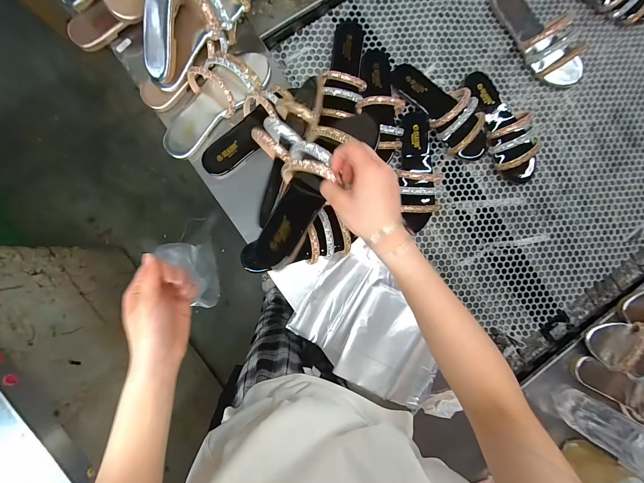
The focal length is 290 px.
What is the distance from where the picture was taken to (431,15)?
608mm

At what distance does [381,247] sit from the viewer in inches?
12.19

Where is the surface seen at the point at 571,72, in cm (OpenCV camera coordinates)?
(53.6, -36.2, 61.6)

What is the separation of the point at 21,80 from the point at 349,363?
1.710 m

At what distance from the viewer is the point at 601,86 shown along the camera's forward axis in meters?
0.640

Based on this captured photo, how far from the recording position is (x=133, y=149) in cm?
133.6

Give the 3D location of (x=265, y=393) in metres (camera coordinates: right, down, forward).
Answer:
(-0.093, 0.251, 0.472)

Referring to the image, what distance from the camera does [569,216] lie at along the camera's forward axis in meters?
0.624

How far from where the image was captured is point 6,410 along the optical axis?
19.88 inches

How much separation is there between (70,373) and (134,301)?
1.946 ft

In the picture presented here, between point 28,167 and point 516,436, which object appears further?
point 28,167

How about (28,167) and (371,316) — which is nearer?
(371,316)

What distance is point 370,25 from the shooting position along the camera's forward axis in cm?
60.3

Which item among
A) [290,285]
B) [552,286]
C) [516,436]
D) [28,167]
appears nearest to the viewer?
[516,436]

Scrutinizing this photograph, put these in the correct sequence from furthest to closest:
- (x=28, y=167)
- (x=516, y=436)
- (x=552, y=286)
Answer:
(x=28, y=167), (x=552, y=286), (x=516, y=436)

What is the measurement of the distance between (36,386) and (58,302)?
0.264 m

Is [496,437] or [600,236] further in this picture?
[600,236]

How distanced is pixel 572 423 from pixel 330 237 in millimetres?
578

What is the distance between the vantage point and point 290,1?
56.1 centimetres

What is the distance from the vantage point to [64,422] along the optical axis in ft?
1.989

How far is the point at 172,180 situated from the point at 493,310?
4.344 ft

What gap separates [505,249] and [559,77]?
1.282 feet

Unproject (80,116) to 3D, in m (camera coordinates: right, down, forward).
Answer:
(-1.086, -0.563, 1.287)
